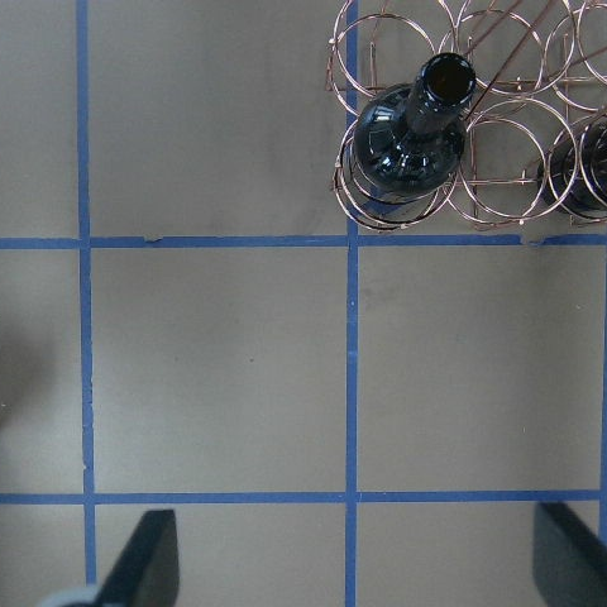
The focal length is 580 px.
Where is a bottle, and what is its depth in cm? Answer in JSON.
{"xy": [410, 129], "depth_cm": 34.0}
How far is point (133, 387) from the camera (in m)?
0.54
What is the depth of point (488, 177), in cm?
53.3
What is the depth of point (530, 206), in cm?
49.3
